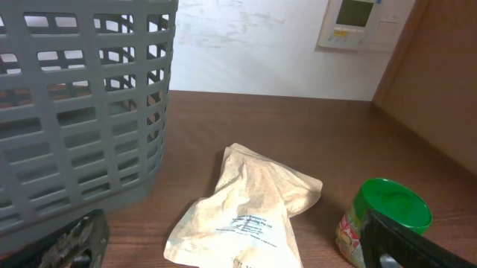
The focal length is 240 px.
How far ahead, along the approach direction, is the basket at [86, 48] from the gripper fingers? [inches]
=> 4.0
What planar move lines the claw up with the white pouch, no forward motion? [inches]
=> left by 0.2 / down by 5.0
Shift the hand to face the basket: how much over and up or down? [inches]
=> left by 4.0 / up by 2.2
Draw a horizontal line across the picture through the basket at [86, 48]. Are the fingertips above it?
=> no
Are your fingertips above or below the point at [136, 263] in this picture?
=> above
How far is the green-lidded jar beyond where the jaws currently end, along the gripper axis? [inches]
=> 5.1
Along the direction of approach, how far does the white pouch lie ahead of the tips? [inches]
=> 4.4
